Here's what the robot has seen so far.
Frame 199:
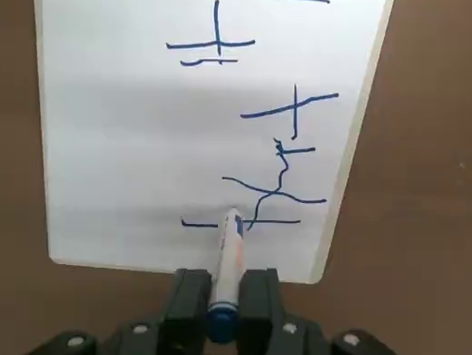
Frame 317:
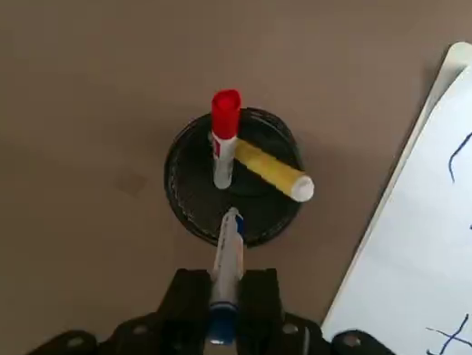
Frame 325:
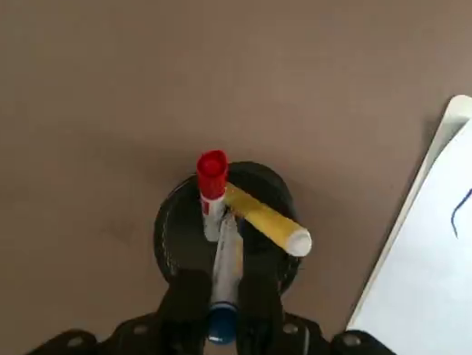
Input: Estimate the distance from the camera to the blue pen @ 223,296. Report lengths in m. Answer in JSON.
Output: {"estimate_m": 0.127}
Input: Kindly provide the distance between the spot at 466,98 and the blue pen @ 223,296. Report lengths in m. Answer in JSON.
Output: {"estimate_m": 0.250}
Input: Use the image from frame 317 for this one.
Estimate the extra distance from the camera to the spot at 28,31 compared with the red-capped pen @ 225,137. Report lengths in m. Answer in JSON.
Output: {"estimate_m": 0.100}
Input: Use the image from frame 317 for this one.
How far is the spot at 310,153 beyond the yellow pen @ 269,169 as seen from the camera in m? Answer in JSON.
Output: {"estimate_m": 0.083}
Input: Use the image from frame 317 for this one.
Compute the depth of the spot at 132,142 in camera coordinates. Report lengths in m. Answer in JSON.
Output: {"estimate_m": 0.324}
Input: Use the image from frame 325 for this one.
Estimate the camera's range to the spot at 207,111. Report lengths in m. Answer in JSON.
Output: {"estimate_m": 0.293}
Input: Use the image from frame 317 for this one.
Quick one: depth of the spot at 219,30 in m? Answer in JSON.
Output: {"estimate_m": 0.293}
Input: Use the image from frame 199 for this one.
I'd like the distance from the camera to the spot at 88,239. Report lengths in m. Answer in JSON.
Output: {"estimate_m": 0.276}
